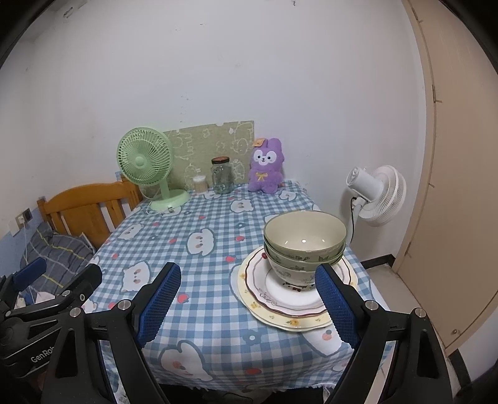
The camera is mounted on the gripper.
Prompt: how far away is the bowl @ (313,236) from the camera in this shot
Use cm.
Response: 30.7 centimeters

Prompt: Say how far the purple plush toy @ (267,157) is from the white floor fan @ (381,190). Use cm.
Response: 50.6 centimeters

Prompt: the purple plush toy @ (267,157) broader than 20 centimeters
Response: no

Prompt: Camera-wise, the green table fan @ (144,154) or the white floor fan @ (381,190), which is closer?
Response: the green table fan

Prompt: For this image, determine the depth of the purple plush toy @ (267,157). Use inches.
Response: 27.8 inches

